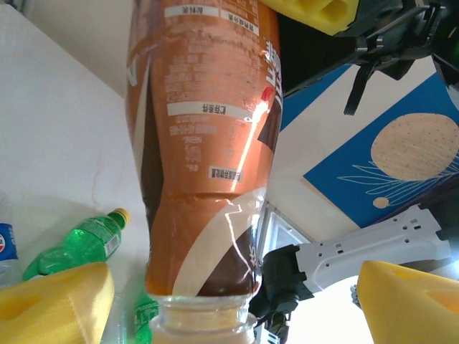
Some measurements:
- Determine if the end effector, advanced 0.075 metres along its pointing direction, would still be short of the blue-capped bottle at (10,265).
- Yes.
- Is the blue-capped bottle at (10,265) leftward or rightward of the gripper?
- Left.
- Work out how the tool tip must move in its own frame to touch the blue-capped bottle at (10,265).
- Left 0.229 metres, down 0.140 metres and forward 0.147 metres.
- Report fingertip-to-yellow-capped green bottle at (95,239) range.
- 0.309 metres.
